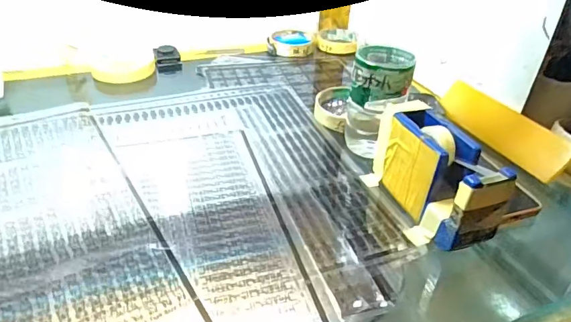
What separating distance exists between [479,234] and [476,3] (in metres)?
0.357

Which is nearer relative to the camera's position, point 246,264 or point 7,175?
point 246,264

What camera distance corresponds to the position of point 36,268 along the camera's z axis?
1.083ft

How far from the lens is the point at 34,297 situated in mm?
309

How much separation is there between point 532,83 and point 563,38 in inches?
6.32

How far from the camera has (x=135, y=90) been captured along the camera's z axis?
664 millimetres

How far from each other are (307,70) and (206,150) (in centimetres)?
28.9

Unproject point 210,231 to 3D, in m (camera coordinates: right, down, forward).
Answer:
(-0.066, 0.063, 0.372)

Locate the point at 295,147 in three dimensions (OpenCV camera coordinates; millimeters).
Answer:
(11, -15, 491)

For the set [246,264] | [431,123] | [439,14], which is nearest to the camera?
[246,264]

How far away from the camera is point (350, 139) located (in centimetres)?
49.4

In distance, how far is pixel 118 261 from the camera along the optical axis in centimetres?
33.9

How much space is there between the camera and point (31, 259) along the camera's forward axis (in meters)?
0.337

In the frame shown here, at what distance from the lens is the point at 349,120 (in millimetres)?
487

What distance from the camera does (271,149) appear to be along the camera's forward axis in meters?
0.486

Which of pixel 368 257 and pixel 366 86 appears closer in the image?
pixel 368 257

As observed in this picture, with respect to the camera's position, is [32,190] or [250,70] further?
[250,70]

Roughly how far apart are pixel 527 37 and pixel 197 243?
43.7 centimetres

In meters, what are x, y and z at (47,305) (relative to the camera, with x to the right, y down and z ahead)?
(-0.173, 0.105, 0.304)

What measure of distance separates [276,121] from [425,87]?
259mm

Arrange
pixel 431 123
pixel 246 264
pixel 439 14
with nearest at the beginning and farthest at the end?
pixel 246 264, pixel 431 123, pixel 439 14

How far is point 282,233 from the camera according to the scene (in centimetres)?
37.4

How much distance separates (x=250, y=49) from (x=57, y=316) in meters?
0.573
